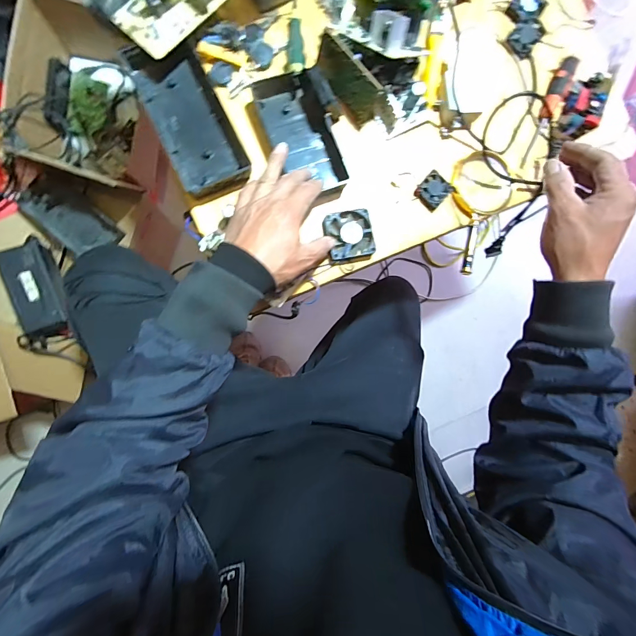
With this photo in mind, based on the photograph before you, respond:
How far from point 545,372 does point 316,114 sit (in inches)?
16.19

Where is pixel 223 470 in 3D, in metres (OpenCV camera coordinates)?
(-0.122, 0.197, 0.435)

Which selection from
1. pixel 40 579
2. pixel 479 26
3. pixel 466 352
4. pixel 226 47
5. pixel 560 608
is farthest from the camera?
pixel 466 352

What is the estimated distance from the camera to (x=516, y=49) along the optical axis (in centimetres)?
48.1

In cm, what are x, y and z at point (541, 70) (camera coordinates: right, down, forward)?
(32.5, -35.9, 48.9)

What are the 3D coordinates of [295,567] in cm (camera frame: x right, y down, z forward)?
(-1.8, 20.1, 27.2)

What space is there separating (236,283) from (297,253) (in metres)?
0.07

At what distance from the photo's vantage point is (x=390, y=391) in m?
0.58

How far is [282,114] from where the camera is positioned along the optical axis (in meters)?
0.43

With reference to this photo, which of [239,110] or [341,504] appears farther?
[239,110]

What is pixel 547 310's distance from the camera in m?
0.37

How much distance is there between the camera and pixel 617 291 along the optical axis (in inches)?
48.13

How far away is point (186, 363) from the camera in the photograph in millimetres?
285

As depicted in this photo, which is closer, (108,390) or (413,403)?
(108,390)

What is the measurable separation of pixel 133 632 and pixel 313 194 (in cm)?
37.8

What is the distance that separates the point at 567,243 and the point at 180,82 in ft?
1.58

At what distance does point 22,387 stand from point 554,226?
895mm

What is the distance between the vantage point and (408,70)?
0.43 m

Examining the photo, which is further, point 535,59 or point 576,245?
point 535,59

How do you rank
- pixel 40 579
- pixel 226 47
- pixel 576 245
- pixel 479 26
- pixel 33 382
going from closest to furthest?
pixel 40 579, pixel 576 245, pixel 226 47, pixel 479 26, pixel 33 382

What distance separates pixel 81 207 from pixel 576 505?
0.86 m

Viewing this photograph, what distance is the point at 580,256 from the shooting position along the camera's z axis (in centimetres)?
33.6

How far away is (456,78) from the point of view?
45.3 cm
